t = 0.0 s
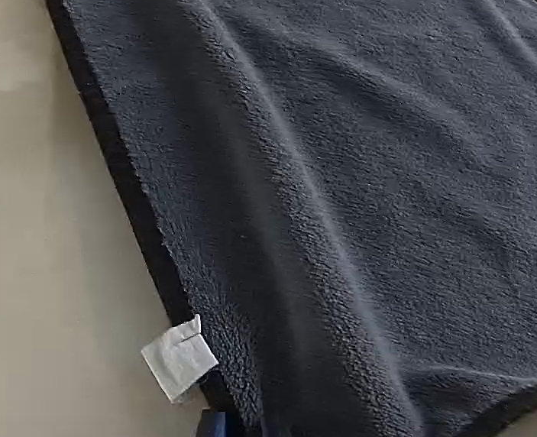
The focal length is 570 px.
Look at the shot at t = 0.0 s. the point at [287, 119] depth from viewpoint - 20.4 cm
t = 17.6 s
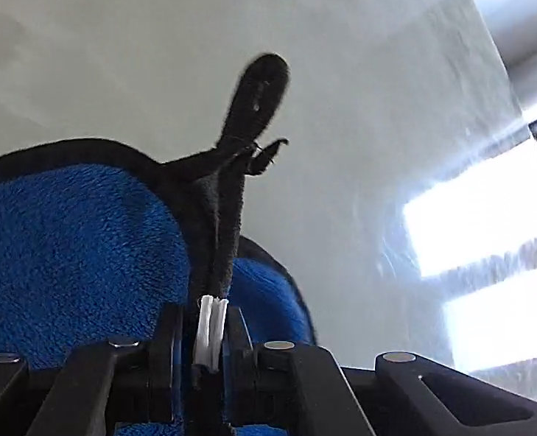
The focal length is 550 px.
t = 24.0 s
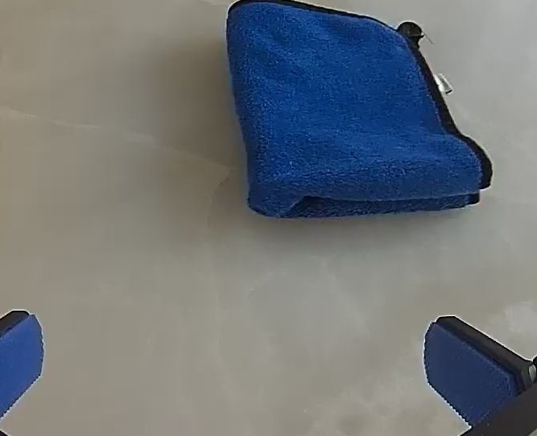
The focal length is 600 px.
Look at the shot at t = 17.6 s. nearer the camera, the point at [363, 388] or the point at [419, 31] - The point at [363, 388]
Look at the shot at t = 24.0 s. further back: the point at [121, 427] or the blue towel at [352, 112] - The blue towel at [352, 112]
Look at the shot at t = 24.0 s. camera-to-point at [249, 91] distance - 37.2 cm
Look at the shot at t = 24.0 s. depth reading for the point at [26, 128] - 38.0 cm
